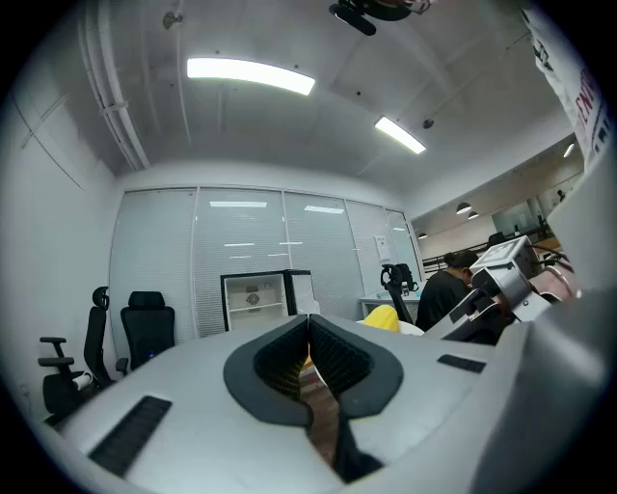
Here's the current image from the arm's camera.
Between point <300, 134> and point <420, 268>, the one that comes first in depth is point <300, 134>.
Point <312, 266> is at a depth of 1.75 meters.
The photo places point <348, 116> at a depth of 1.99 meters.
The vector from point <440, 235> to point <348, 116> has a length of 4.54 meters.
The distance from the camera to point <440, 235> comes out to 3.83 meters.
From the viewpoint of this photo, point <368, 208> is 2.57 meters away.
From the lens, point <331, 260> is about 1.89 meters away.
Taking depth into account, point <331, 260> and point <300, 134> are 2.31 meters apart.
